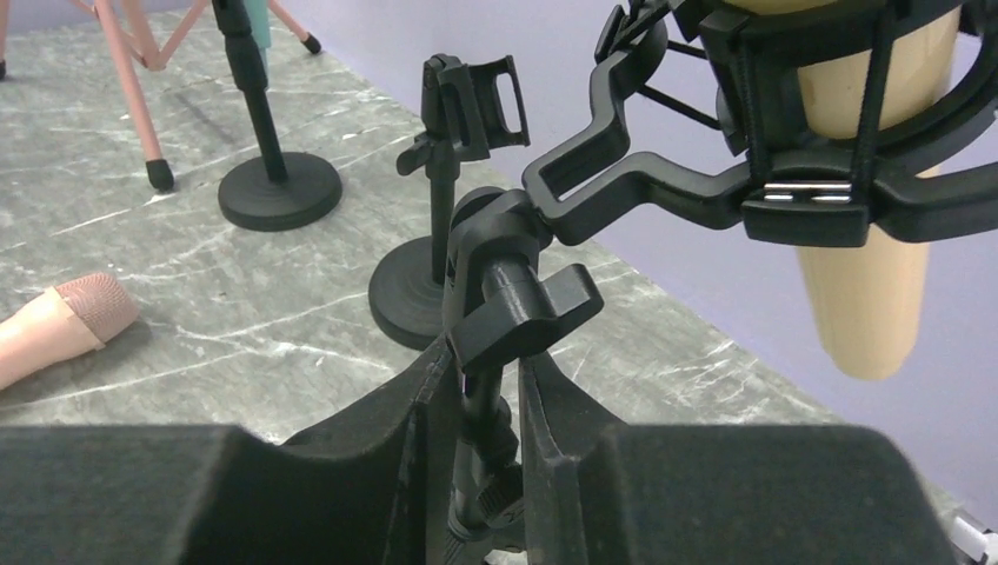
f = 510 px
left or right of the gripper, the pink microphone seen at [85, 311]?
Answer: Confirmed: left.
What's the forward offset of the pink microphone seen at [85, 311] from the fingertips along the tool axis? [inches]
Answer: About 4.4 inches, forward only.
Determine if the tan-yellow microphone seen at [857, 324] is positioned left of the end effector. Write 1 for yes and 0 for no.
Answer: 0
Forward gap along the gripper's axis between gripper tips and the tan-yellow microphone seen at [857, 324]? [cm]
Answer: Something like 1.3 centimetres.
